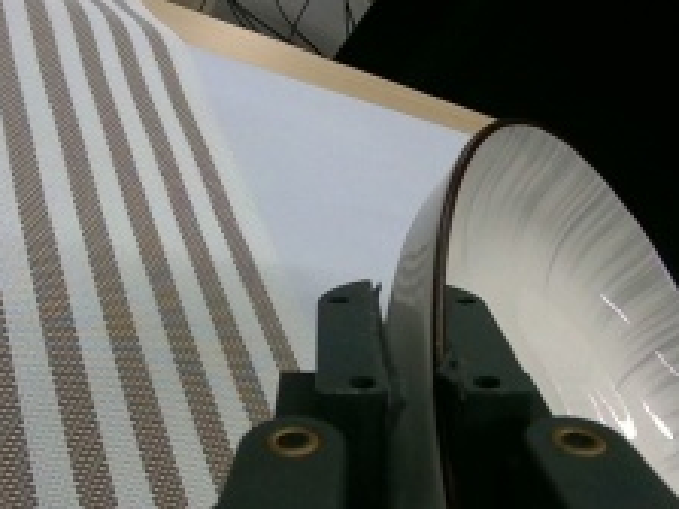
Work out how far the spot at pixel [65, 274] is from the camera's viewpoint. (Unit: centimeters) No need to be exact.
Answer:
approx. 25 cm
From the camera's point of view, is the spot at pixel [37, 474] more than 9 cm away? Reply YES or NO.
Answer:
YES
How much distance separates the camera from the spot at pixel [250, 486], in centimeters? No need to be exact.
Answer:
approx. 6 cm
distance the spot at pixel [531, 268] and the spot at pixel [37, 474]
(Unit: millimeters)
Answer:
approx. 155 mm
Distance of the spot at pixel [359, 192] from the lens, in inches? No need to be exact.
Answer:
approx. 16 in
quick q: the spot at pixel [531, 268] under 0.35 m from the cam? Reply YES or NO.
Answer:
YES
